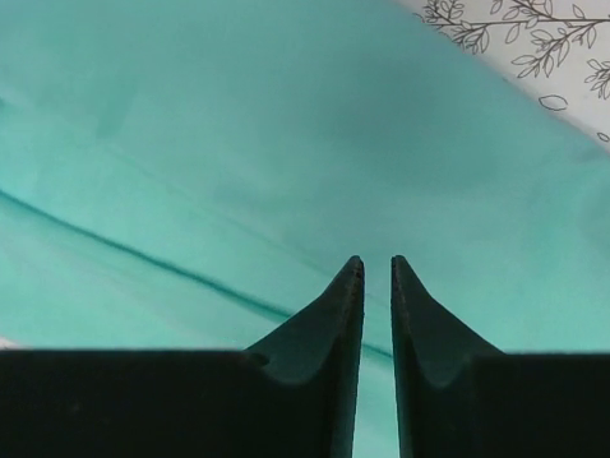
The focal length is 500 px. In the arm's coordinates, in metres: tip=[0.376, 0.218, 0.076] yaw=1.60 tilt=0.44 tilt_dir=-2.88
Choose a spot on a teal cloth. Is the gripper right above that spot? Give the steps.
Teal cloth: at (211, 120)
Going straight down, the gripper lands at: (393, 188)
Error right in the image ≈ -0.071 m
Error up in the image ≈ 0.026 m
Image right, in the arm's axes = (cos(yaw), sin(yaw)) = (cos(1.60), sin(1.60)) = (-0.029, 1.000)
Image up, in the arm's axes = (-sin(yaw), cos(yaw)) = (-1.000, -0.029)
Move = error right × image right + error up × image up = -0.071 × (-0.029, 1.000) + 0.026 × (-1.000, -0.029) = (-0.024, -0.072) m
Target = tip + move = (0.376, 0.218) + (-0.024, -0.072) = (0.352, 0.146) m
Distance to move = √((-0.024)² + (-0.072)²) = 0.076 m
Lined up (within 0.02 m)? 0.076 ≥ 0.02, so no
